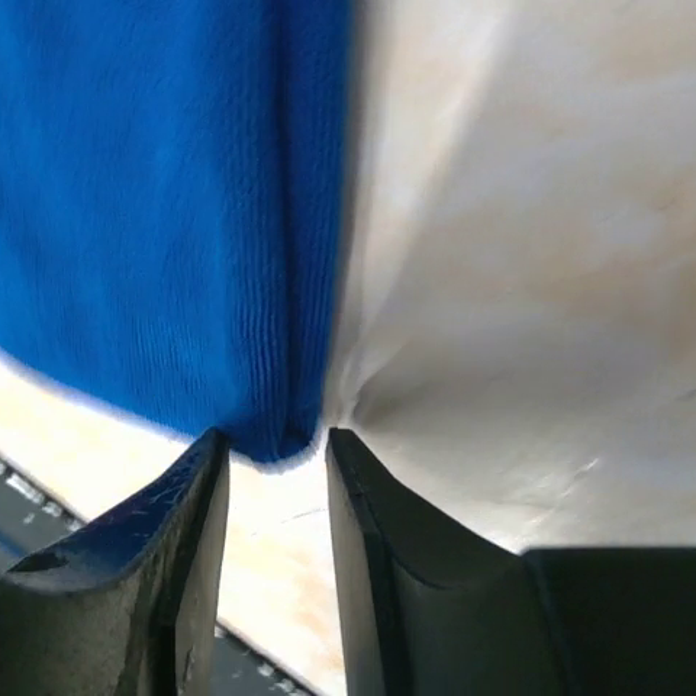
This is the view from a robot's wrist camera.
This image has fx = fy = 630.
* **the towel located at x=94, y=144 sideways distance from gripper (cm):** 4 left
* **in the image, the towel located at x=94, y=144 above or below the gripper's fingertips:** above
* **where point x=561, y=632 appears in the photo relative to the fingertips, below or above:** below
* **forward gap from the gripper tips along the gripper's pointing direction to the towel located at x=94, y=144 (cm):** 4
